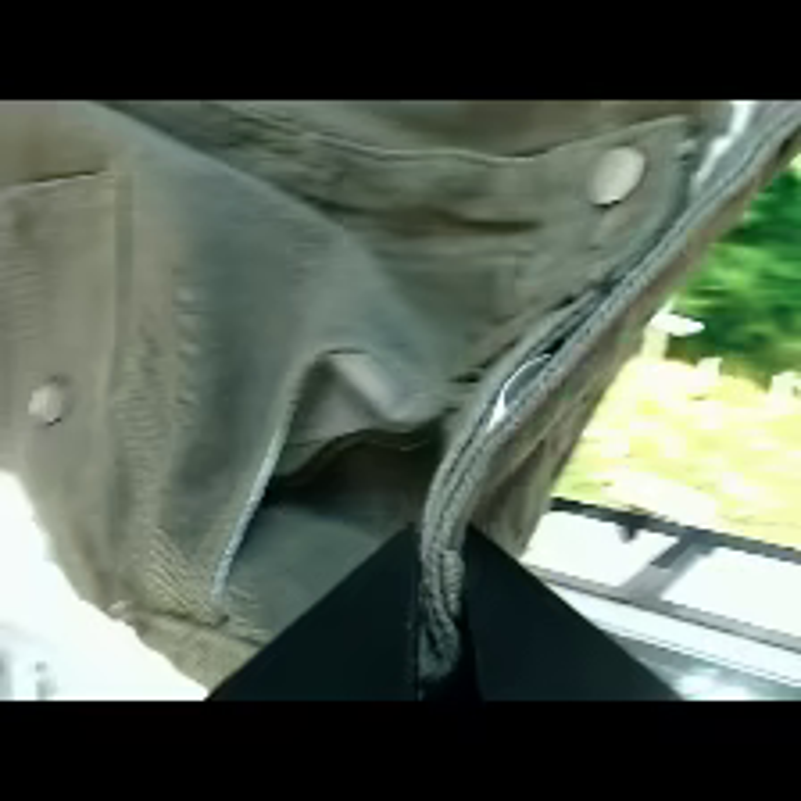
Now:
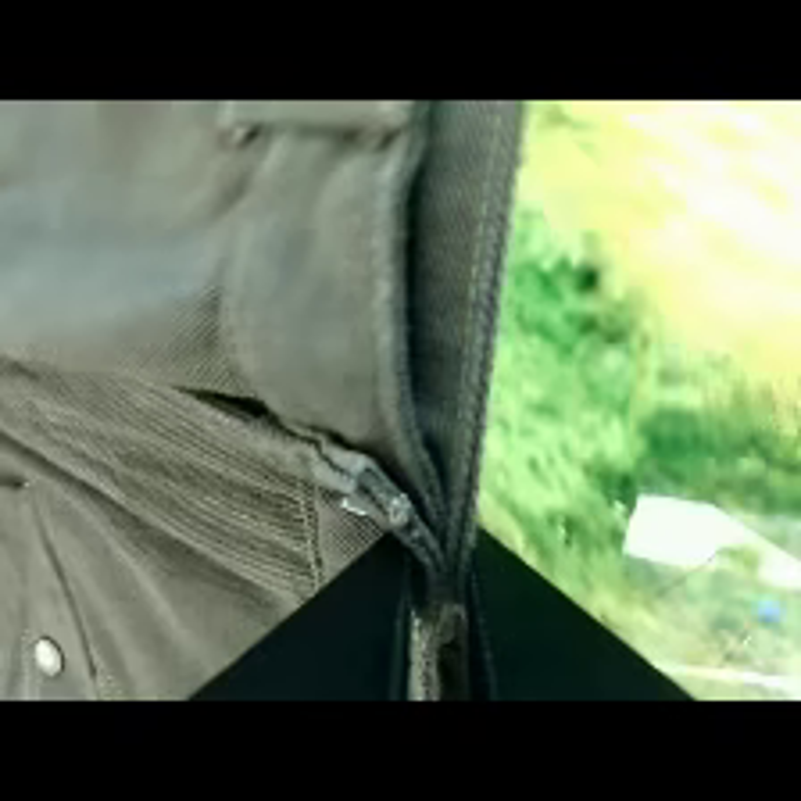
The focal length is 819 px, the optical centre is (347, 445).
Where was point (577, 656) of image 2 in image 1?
on the gripper
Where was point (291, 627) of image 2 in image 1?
on the gripper
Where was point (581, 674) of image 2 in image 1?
on the gripper
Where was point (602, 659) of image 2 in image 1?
on the gripper
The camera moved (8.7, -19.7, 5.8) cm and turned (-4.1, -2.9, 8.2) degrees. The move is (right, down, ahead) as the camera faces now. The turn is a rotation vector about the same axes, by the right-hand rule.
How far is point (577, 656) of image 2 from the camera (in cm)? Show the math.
Same point in image 1: it moves with the camera, so can't triangulate
Depth by eye ≈ 10.9 cm
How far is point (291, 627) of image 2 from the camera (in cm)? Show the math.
Same point in image 1: it moves with the camera, so can't triangulate
Depth by eye ≈ 11.8 cm
